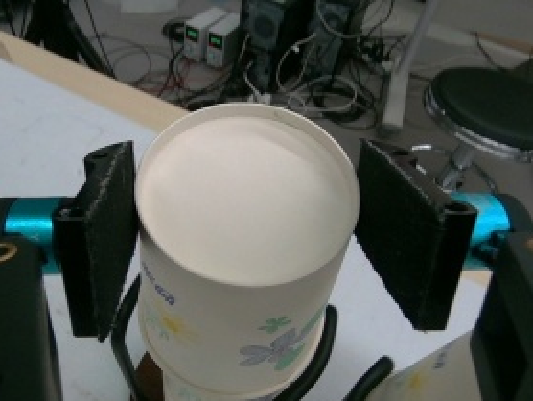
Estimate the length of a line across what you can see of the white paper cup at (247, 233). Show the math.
Actual size ≈ 9.3 cm
Edge pixels: (247, 104), (247, 398)
Size in pixels = 398 − 104 = 294 px
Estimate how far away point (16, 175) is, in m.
0.40
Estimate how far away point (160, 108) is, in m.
0.52
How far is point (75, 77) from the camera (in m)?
0.55
